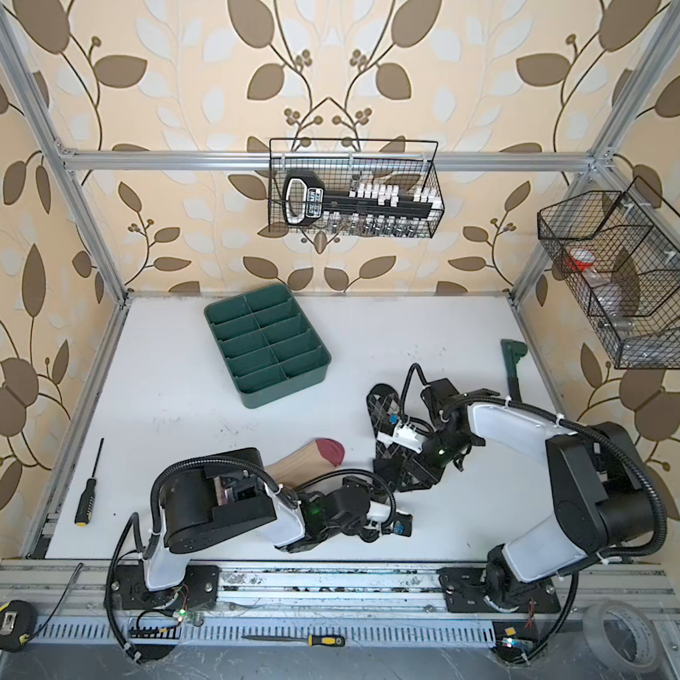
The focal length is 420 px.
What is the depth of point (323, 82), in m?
0.82
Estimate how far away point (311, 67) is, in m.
0.81
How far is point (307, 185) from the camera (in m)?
0.82
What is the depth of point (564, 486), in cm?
47.7
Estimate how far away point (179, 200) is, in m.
1.03
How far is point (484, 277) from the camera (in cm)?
121.3
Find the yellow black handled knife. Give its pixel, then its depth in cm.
(313, 640), 69.2 cm
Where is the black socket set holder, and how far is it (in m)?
(306, 199), 0.849 m
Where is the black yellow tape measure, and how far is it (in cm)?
(8, 627), 68.8 cm
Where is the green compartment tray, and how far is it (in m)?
(271, 344), 1.028 m
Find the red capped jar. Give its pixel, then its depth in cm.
(581, 259), 82.1 cm
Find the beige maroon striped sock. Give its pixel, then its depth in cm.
(317, 457), 90.1 cm
